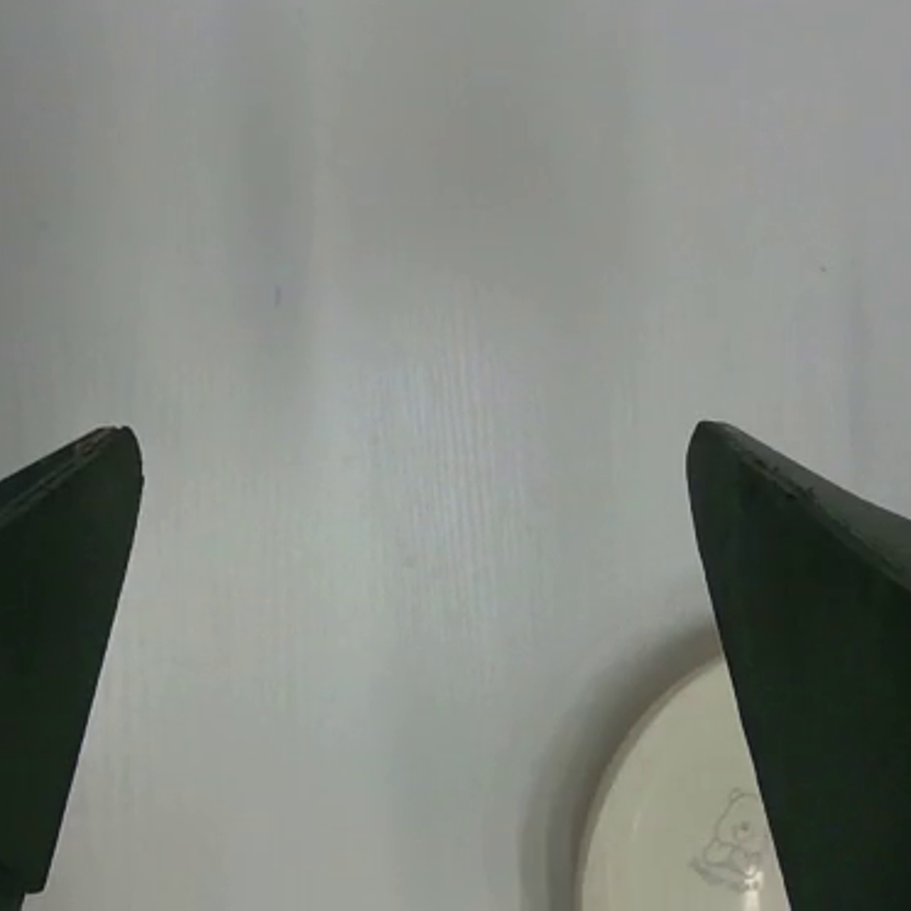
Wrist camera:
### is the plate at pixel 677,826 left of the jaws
no

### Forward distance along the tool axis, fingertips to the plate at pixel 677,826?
0.9 inches more.

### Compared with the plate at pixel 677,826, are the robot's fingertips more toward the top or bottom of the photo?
The robot's fingertips are closer to the top edge than the plate at pixel 677,826.

